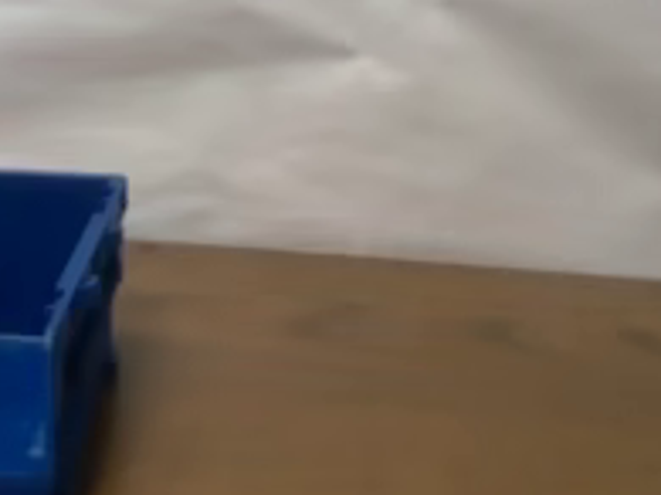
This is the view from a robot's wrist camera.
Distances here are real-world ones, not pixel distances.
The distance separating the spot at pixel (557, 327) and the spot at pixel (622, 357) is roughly 1.5 inches.
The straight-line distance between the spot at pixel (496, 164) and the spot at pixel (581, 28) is 3.0 inches.
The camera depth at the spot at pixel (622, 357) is 21.0 inches.
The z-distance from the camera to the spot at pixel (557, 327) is 22.0 inches.
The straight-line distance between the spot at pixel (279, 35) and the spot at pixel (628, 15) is 6.6 inches.
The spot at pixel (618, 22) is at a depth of 22.2 inches.
